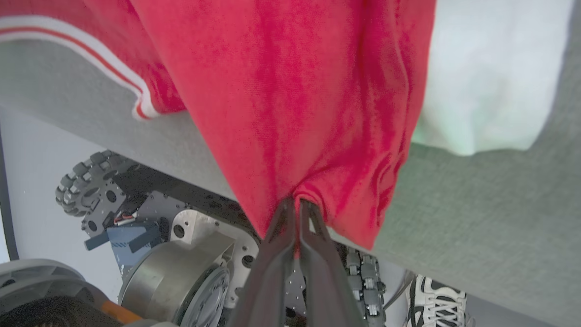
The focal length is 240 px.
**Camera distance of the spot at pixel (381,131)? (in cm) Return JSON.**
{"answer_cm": 9.5}

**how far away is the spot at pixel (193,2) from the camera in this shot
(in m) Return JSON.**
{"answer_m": 0.092}

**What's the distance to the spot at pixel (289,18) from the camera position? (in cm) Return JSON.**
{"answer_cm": 8.9}

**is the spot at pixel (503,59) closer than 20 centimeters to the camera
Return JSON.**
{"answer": true}

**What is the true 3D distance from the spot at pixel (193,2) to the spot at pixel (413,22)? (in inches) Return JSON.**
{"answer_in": 3.2}

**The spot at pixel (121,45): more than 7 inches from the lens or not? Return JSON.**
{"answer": false}

